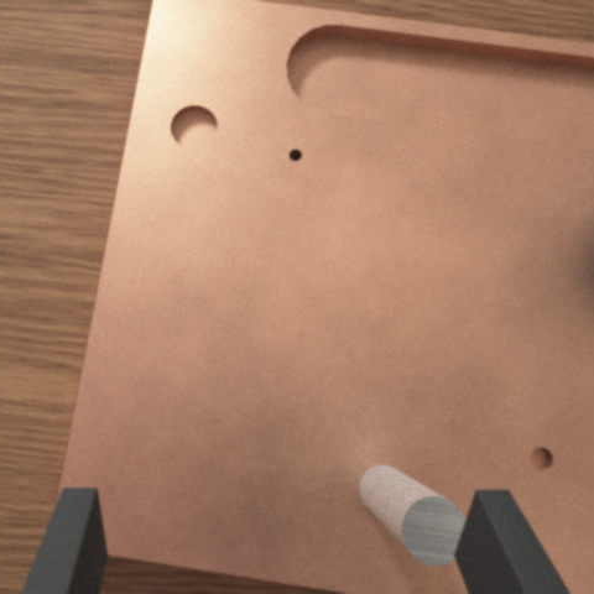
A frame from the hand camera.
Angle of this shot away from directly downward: 10°
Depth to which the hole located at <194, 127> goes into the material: 0.3 centimetres
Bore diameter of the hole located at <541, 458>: 0.7 centimetres
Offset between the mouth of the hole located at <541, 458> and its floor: 0.4 centimetres
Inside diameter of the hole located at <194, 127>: 1.6 centimetres
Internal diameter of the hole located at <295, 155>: 0.4 centimetres
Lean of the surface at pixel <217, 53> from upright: 90°
